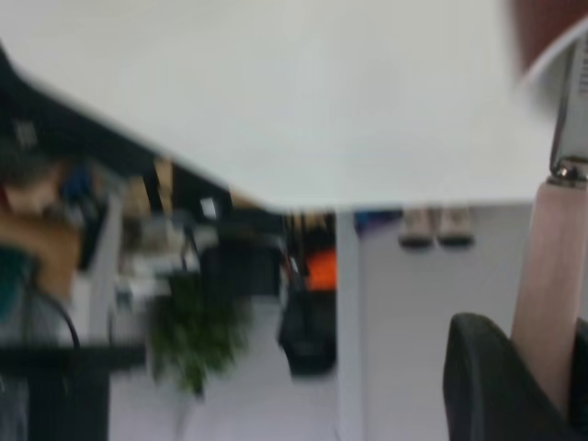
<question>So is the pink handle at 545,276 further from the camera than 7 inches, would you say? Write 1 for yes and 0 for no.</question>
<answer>0</answer>
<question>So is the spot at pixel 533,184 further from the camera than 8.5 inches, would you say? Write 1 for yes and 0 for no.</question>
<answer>1</answer>
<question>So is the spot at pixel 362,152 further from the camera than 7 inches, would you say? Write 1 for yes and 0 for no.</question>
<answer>1</answer>
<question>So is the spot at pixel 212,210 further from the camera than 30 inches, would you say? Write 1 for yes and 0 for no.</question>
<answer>1</answer>
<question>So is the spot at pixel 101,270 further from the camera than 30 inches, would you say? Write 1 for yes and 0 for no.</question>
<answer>1</answer>
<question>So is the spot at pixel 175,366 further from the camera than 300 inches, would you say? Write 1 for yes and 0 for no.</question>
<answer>0</answer>
